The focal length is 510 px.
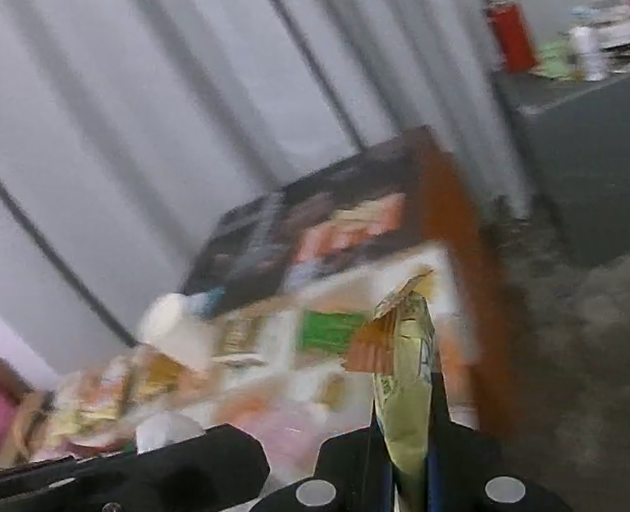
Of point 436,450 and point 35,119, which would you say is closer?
point 436,450

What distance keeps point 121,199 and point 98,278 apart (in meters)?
0.354

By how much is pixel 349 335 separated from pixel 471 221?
0.582 m

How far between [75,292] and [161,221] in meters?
0.454

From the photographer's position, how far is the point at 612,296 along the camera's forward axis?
35.52 inches

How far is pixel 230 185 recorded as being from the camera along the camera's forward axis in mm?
1235

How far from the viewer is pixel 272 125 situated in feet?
3.612

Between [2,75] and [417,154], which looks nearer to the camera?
[417,154]

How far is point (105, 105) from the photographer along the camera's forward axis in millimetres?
1169

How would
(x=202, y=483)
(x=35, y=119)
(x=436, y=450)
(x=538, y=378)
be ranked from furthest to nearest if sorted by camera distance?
(x=35, y=119), (x=538, y=378), (x=202, y=483), (x=436, y=450)

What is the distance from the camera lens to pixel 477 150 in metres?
1.160

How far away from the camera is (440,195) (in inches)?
31.73

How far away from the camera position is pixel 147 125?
1190mm

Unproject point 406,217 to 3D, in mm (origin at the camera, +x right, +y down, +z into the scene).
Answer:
(131, -57, 723)

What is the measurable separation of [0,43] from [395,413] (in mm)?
1398

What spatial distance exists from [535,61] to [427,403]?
1.097 metres

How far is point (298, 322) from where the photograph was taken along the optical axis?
1.872ft

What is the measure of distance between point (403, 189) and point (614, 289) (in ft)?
1.700

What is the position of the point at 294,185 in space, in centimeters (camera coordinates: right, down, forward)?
(-4.5, -15.2, 108.7)

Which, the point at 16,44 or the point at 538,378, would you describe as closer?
the point at 538,378

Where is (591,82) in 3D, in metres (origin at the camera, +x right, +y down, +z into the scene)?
(0.492, -0.327, 0.787)

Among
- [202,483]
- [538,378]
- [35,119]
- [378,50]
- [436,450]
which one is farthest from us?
[35,119]

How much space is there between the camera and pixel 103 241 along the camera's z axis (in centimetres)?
137.4
